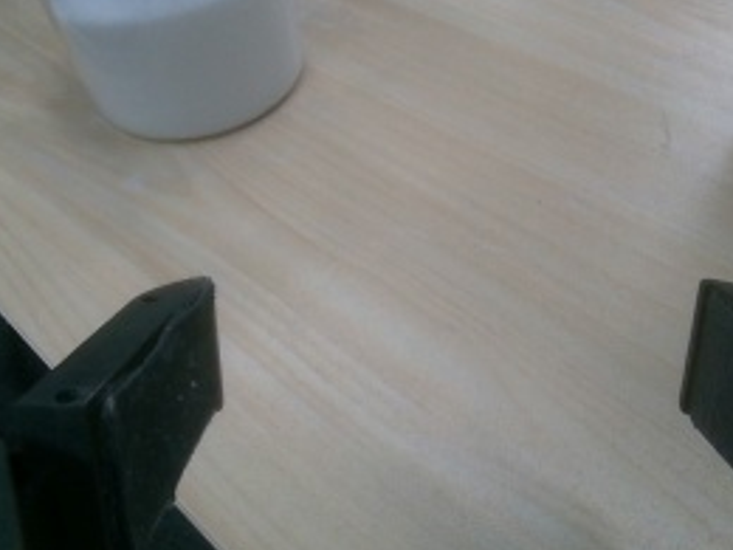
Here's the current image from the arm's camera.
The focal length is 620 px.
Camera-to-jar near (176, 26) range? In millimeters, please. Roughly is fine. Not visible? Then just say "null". 186
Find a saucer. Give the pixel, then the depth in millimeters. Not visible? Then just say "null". null
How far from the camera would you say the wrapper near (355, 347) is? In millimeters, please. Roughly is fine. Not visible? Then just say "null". null
